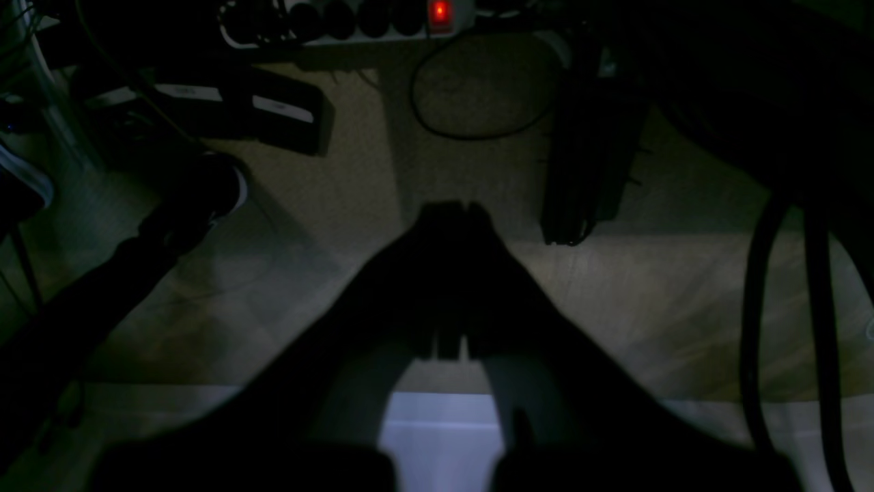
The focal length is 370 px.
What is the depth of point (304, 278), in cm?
90.1
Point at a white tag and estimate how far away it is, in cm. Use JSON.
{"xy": [262, 103], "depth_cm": 61.9}
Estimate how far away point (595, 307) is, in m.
0.88
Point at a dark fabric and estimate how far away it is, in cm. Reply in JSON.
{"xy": [46, 350], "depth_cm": 46.6}
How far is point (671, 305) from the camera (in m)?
0.86
